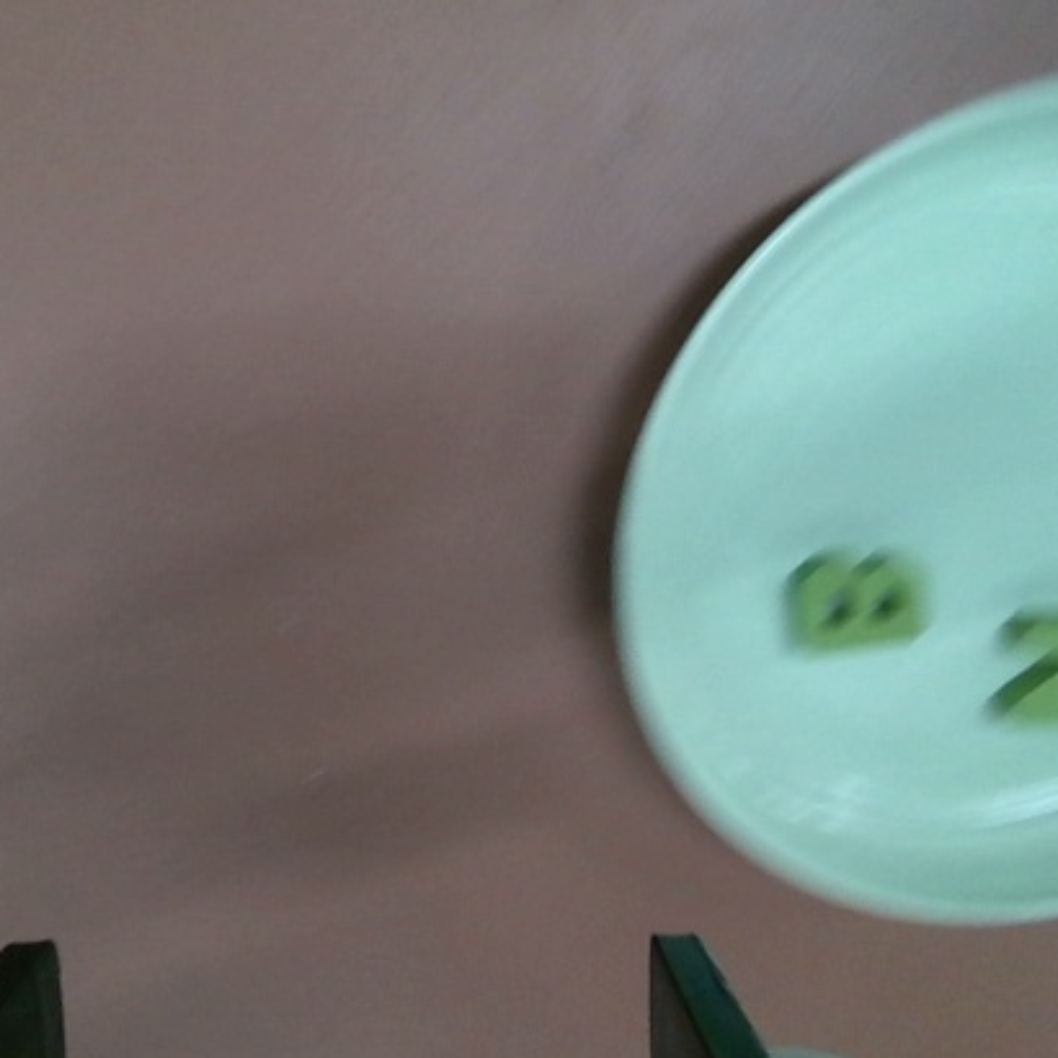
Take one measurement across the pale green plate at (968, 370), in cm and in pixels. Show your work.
True size ≈ 19.3 cm
Opposite edges: (928, 127), (928, 919)
Size in pixels = 919 - 127 = 792 px
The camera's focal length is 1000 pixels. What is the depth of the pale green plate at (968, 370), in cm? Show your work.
Distance from the camera = focal length · true size / size in pixels = 1000 · 19.3 / 792 = 24.4 cm
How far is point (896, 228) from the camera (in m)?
0.225
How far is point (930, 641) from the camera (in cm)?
25.8
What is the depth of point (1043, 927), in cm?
28.9
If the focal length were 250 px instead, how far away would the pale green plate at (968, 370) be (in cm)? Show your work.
Distance from the camera = focal length · true size / size in pixels = 250 · 19.3 / 792 = 6.1 cm
